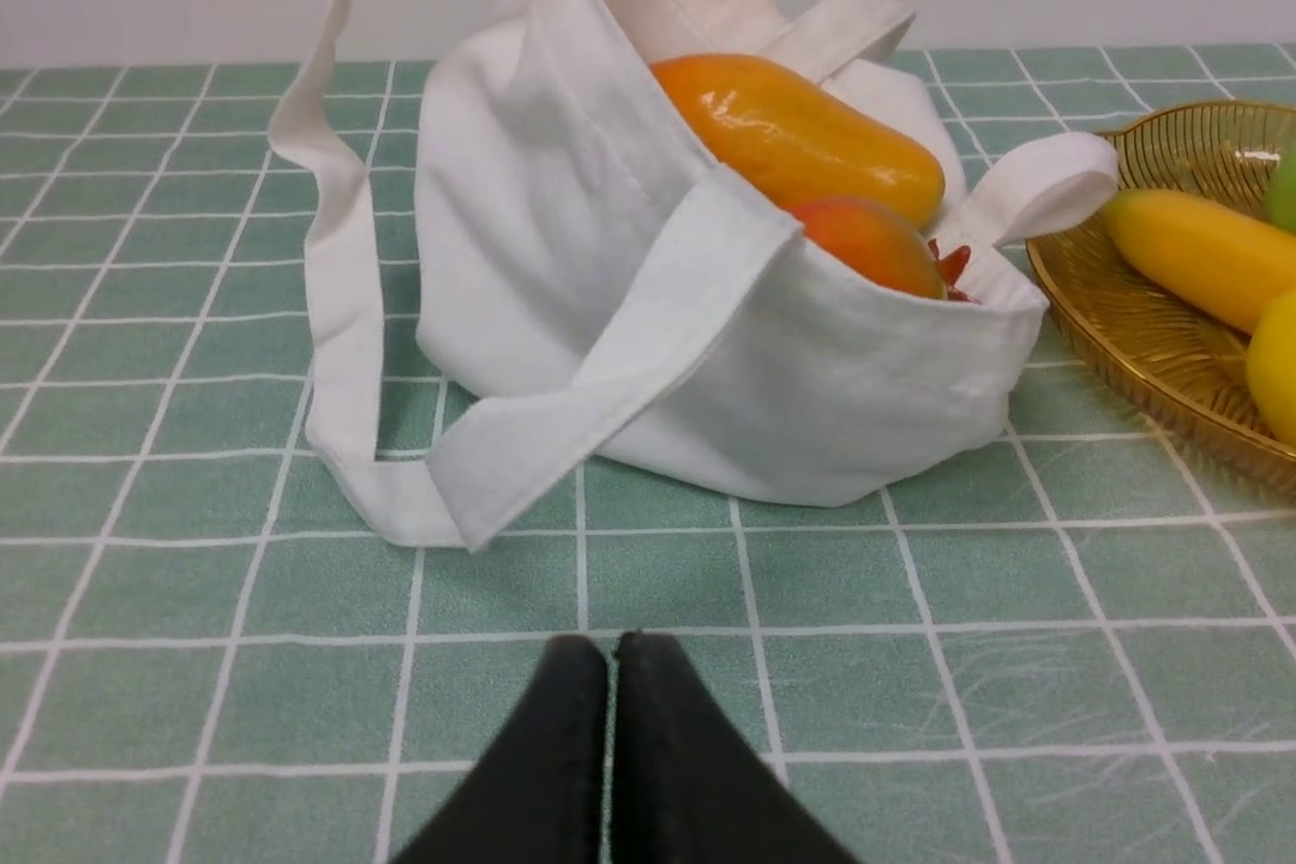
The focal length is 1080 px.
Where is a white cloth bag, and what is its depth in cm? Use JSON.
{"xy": [661, 337], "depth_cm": 23.4}
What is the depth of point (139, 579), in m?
0.305
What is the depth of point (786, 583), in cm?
30.5
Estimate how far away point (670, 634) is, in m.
0.292
